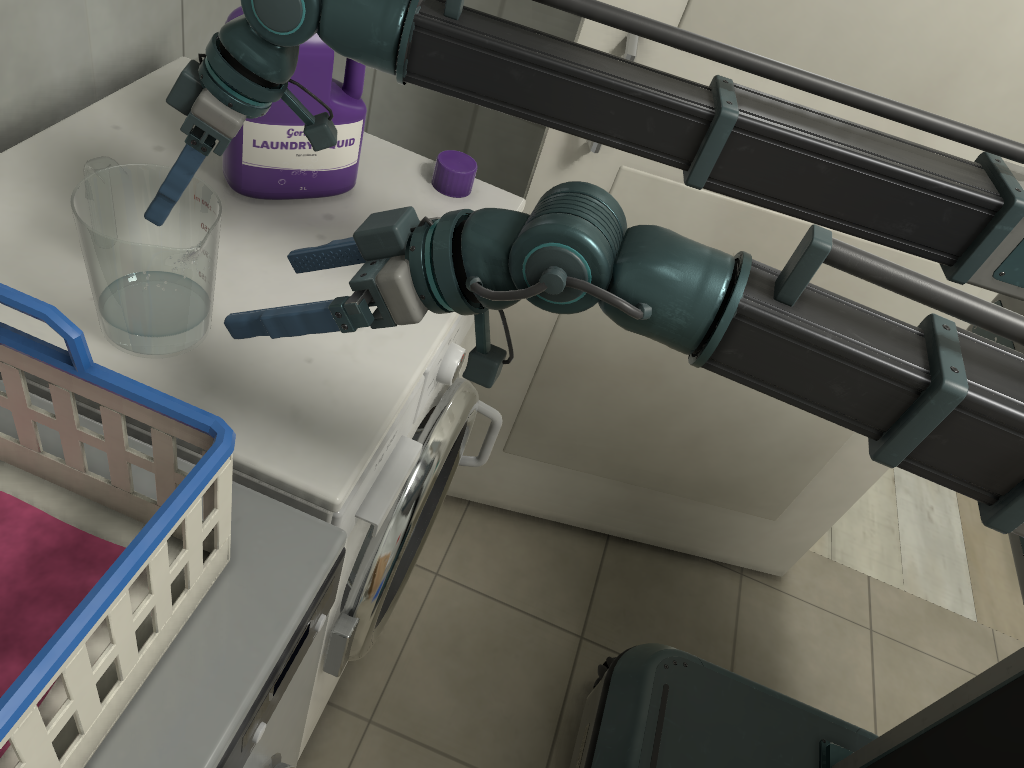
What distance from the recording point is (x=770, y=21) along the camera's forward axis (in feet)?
3.308

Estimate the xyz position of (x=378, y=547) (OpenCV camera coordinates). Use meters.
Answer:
(-0.165, 0.202, 0.967)

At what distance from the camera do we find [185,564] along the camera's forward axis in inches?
20.98

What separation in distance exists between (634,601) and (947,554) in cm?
96.6

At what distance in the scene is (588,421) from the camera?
155.7 cm

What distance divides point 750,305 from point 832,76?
76.0 cm

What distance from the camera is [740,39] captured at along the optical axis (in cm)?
102.7

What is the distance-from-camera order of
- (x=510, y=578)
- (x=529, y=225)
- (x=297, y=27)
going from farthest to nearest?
(x=510, y=578), (x=297, y=27), (x=529, y=225)

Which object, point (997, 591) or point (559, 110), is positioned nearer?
point (559, 110)

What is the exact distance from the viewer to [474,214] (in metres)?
0.502

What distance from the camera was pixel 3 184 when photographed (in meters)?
0.859

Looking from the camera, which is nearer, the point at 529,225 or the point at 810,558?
the point at 529,225

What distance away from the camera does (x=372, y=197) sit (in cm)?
102.7

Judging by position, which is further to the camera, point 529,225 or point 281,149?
point 281,149

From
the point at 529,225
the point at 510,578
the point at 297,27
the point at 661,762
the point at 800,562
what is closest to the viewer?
the point at 529,225

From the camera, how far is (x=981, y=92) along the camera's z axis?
1.044 m

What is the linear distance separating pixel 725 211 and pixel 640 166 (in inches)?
6.04

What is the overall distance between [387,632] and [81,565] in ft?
3.289

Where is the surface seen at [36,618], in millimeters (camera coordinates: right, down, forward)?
(-336, 166, 552)

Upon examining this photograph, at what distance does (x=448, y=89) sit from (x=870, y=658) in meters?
1.682

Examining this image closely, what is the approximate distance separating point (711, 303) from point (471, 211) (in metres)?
0.171

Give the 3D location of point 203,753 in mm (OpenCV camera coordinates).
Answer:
(-210, 251, 531)

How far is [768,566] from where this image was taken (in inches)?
72.68
